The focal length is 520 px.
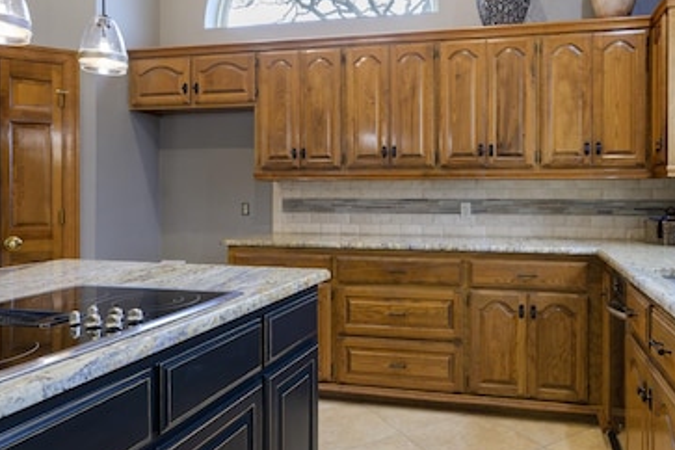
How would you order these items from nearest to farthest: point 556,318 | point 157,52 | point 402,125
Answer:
1. point 556,318
2. point 402,125
3. point 157,52

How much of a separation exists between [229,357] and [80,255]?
8.75ft

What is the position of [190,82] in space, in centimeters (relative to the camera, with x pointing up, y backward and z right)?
(100, -377, -98)

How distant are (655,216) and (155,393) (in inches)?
118

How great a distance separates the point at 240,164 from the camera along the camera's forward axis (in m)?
4.07

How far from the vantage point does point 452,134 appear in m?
3.14

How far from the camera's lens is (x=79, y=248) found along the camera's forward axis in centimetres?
385

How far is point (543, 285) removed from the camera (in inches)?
109

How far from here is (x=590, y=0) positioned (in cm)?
304

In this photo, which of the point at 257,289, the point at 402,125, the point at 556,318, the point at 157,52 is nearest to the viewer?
the point at 257,289

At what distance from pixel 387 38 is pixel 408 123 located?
56 centimetres

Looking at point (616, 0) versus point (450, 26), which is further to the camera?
point (450, 26)

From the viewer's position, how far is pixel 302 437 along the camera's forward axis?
1.99 meters

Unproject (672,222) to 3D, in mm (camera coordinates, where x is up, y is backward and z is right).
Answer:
(11, -2706, 1924)

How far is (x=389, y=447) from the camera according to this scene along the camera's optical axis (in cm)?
266

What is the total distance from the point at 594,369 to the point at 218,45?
3125mm

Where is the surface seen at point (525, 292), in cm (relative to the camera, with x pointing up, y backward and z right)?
(-38, -280, 106)

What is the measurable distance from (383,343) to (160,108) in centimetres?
227

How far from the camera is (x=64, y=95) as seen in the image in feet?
12.4

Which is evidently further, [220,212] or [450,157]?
[220,212]

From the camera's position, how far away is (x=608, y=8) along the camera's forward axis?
282cm

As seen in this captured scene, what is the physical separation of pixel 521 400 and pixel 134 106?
3233 mm

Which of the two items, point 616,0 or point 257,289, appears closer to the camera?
point 257,289
